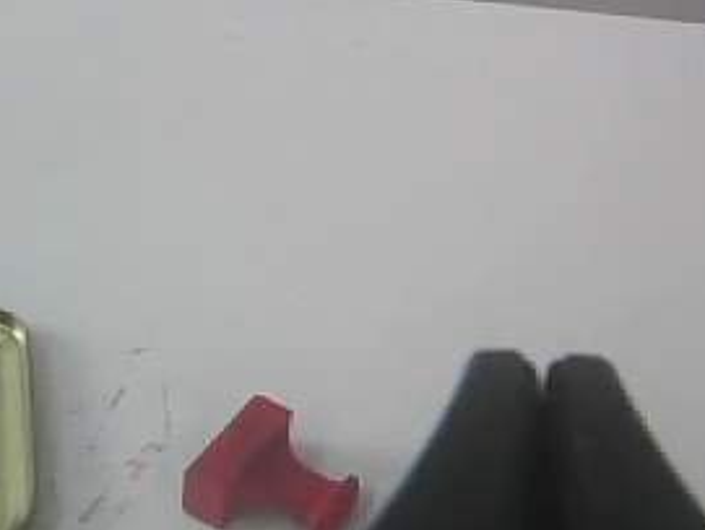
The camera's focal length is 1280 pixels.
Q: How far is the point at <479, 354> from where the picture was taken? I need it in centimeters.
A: 52.4 cm
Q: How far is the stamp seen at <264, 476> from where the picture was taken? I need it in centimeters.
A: 46.7 cm
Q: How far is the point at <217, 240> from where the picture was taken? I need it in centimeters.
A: 58.8 cm
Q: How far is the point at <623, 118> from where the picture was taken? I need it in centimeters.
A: 66.0 cm
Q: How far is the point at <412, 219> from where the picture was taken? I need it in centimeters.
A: 59.7 cm
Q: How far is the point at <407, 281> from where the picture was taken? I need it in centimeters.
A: 56.3 cm
